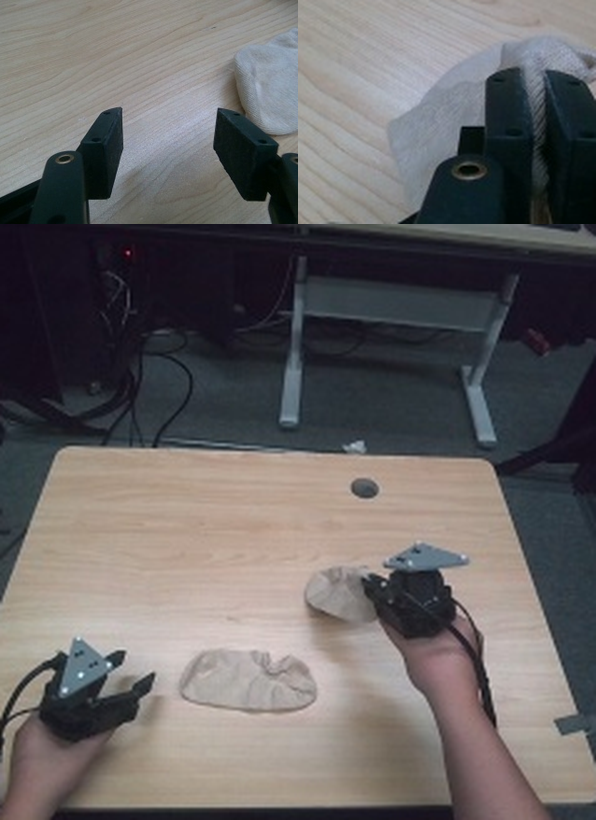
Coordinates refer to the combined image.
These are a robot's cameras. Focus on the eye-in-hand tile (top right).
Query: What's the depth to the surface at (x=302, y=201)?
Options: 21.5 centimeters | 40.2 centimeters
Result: 21.5 centimeters
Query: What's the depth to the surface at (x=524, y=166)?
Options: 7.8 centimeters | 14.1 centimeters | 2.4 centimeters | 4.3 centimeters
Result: 7.8 centimeters
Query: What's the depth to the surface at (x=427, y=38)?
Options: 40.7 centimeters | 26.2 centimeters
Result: 26.2 centimeters
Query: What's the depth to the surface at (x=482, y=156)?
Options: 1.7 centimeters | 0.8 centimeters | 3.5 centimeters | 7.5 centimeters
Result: 7.5 centimeters
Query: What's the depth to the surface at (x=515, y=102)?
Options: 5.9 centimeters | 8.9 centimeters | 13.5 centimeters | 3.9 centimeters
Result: 8.9 centimeters
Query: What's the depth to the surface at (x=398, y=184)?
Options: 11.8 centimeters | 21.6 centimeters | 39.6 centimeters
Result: 21.6 centimeters
